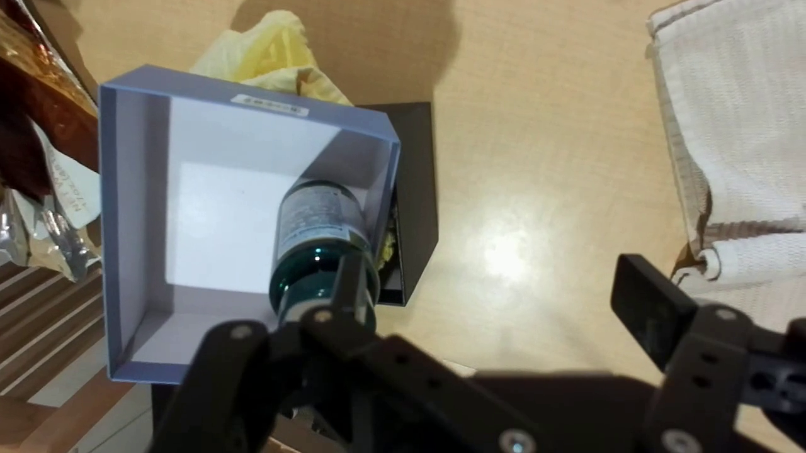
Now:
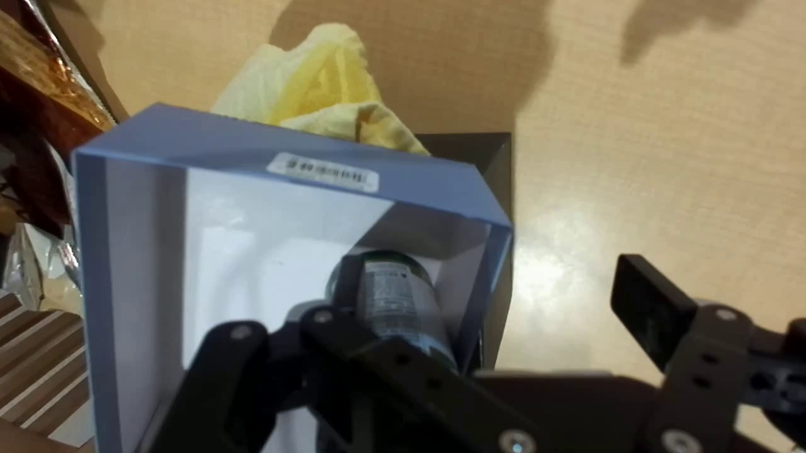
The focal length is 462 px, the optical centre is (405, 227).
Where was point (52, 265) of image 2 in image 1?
[37, 228]
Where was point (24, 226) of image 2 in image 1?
[11, 193]
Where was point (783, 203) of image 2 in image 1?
[632, 151]
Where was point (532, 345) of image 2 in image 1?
[457, 280]
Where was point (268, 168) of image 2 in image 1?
[231, 100]
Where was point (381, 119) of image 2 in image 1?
[316, 80]
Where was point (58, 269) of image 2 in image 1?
[43, 232]
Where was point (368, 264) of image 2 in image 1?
[308, 185]
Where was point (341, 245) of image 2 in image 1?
[289, 176]
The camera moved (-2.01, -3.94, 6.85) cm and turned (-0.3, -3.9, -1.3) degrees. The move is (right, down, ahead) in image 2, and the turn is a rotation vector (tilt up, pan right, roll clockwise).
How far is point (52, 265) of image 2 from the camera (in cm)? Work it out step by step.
Match in image 1: (37, 228)
Lens distortion: small
Without the rotation = (37, 228) rotated by (0.3, 3.9, 1.3) degrees = (86, 218)
Parallax in y = 218 - 265 = -47 px
Pixels from centre = 218 - 227 = -9 px
Depth = (focal length * move down - pixels from centre * move ahead) / parallax = (462 * (-3.94) - (-9) * 6.85) / (-47) = (-1820.28 - (-61.65)) / (-47) = -1758.63 / (-47) = 37.4 cm
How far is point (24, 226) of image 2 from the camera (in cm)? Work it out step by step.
Match in image 1: (11, 193)
Lens distortion: small
Without the rotation = (11, 193) rotated by (0.3, 3.9, 1.3) degrees = (63, 184)
Parallax in y = 184 - 226 = -42 px
Pixels from centre = 184 - 227 = -43 px
Depth = (focal length * move down - pixels from centre * move ahead) / parallax = (462 * (-3.94) - (-43) * 6.85) / (-42) = (-1820.28 - (-294.55)) / (-42) = -1525.73 / (-42) = 36.3 cm
